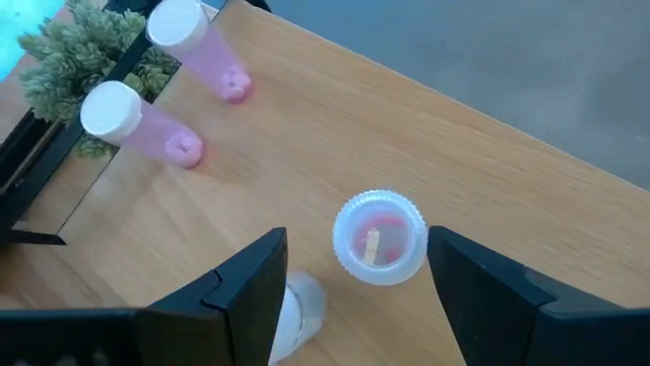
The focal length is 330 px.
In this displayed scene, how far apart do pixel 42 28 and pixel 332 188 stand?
11.68 inches

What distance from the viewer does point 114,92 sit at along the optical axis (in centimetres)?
14.6

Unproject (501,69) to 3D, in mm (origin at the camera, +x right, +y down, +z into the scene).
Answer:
(451, -304, 871)

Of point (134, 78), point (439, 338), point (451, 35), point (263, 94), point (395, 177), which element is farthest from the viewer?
point (451, 35)

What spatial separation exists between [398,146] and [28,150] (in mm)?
478

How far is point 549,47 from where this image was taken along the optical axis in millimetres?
859

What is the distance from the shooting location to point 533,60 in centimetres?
85.9

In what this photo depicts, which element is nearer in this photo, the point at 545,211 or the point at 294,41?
the point at 545,211

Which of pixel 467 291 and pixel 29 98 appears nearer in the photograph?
pixel 467 291

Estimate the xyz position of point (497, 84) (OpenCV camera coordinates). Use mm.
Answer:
(436, -261, 864)

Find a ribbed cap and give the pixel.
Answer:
[381,236]

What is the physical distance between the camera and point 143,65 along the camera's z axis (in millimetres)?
276

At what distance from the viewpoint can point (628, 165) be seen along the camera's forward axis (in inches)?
30.02

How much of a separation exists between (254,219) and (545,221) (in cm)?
14.6

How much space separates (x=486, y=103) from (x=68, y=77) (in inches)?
34.14

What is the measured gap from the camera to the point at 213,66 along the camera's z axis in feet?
0.57

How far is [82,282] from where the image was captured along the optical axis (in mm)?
364

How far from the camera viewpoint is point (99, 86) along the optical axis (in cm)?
14.8
